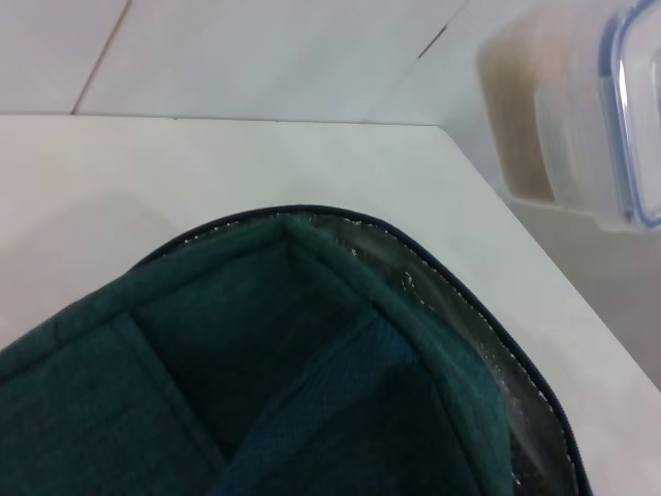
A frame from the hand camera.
Operator: Pick the farther one: pixel (654,437) or pixel (192,217).
Robot: pixel (654,437)
Operator: Between pixel (257,68) and pixel (311,101), how far is it in cm?
Robot: 11.1
Operator: Depth estimate for pixel (257,68), please. Give it in cm.
Robot: 54.8
Operator: Depth of pixel (311,101) from the viewer in cm?
Robot: 65.0
Operator: Kindly provide the distance between pixel (192,217) and pixel (654,437). Give it in cm.
Robot: 60.9
Operator: Which one is more in the foreground, pixel (239,103) or pixel (101,246)?
Robot: pixel (101,246)
